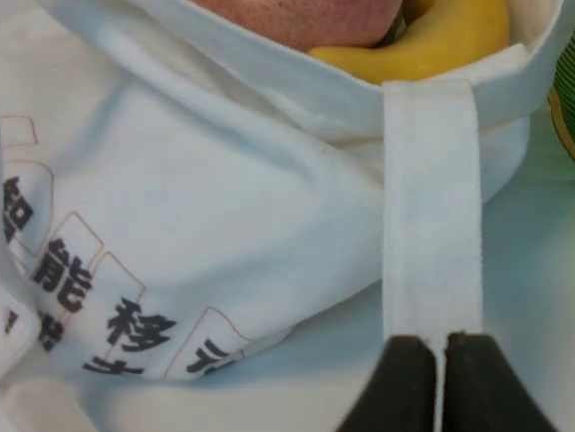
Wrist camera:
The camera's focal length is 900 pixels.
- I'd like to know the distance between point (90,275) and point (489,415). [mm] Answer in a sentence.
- The distance separating point (90,275) and point (489,415) is roughly 191 mm.
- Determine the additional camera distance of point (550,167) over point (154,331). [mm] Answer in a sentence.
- Relative to the camera, point (550,167) is deeper than point (154,331) by 61 mm.
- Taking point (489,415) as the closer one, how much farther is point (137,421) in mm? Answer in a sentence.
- The depth gap between point (489,415) and the farther point (137,421) is 194 mm.
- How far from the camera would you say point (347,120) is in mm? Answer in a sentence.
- In this image, the depth of point (347,120) is roughly 249 mm.
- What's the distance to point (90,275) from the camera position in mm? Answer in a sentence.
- The picture puts point (90,275) at a depth of 266 mm.
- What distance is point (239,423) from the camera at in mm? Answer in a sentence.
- The camera depth at point (239,423) is 278 mm.
